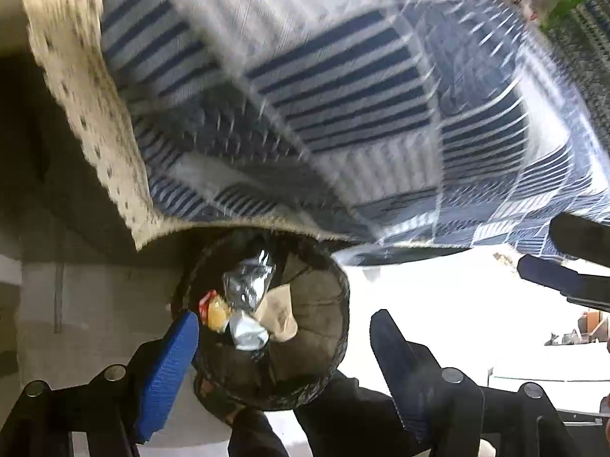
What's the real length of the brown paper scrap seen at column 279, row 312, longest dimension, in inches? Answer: 3.3
